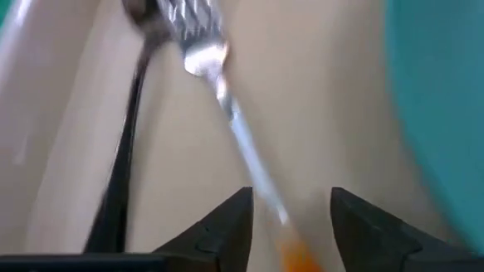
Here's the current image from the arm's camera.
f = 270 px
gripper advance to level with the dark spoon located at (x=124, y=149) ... 0.9 inches
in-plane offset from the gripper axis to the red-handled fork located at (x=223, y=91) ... left by 1.3 inches / up by 1.5 inches
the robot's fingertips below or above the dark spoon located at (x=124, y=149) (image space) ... below
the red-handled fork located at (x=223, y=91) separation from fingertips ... 2.5 inches
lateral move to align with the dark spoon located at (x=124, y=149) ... left by 3.1 inches
